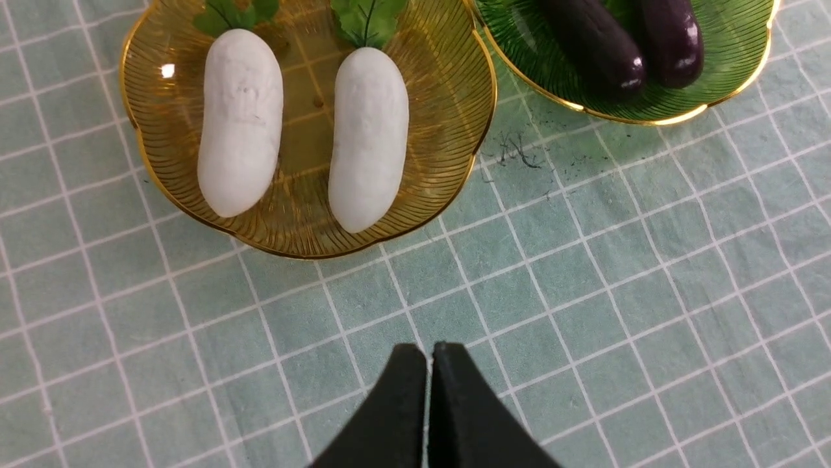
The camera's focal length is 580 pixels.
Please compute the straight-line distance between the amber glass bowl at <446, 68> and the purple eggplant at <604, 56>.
~11.3 cm
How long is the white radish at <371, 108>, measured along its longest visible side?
~12.2 cm
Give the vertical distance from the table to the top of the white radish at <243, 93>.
~5.7 cm
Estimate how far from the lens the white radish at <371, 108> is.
~37.7 cm
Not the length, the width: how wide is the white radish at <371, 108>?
~4.8 cm
